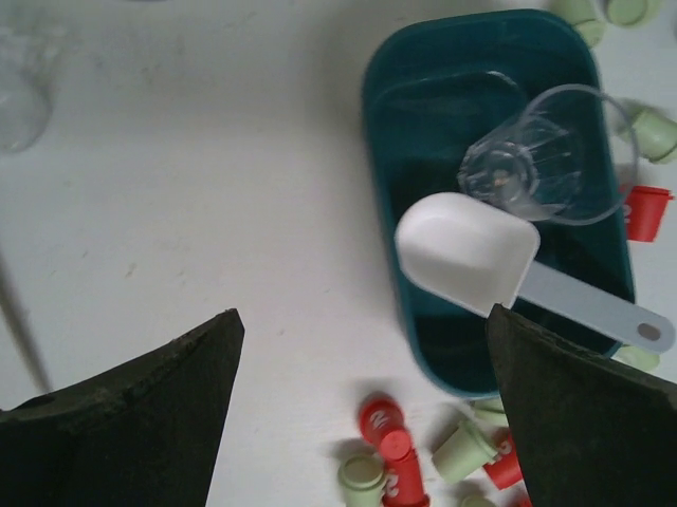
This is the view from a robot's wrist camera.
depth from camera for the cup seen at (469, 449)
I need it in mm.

305 millimetres

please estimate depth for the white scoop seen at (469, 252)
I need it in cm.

29.5 centimetres

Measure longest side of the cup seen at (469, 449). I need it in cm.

4.5 centimetres

